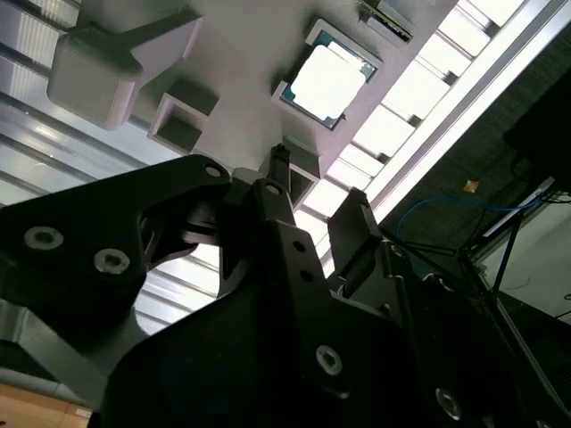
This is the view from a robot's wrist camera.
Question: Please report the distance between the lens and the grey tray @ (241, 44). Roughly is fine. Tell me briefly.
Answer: Depth: 25 centimeters.

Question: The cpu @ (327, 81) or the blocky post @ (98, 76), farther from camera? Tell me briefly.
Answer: The cpu is farther.

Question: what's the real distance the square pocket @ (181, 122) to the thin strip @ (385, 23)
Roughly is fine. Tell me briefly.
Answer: Best guess: 17 centimeters.

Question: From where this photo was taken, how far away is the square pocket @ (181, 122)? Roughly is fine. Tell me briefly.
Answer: I'd estimate 28 centimeters.

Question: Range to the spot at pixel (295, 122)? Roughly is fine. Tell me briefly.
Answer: That's 28 centimeters.

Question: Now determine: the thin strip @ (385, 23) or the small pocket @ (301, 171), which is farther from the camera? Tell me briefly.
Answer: I'd go with the small pocket.

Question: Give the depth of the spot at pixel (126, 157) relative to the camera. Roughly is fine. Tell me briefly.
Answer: I'd say 31 centimeters.

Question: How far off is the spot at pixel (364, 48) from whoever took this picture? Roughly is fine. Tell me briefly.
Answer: About 24 centimeters.

